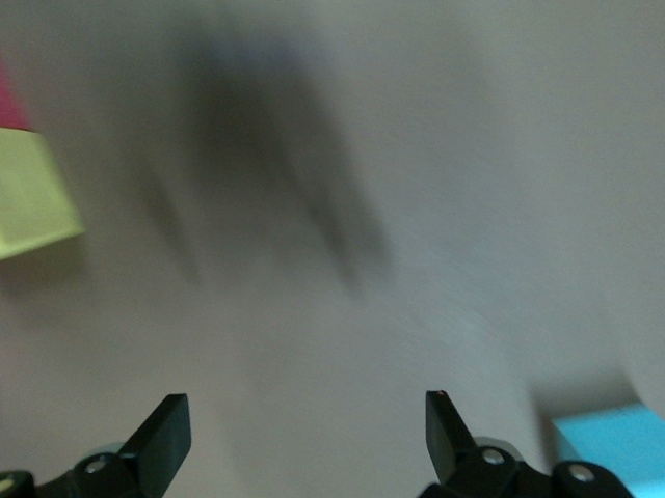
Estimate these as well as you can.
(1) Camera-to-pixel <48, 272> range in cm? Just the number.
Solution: 25.4
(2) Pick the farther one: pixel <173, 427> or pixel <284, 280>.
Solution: pixel <284, 280>
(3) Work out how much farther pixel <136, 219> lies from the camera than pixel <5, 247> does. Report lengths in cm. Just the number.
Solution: 4.1
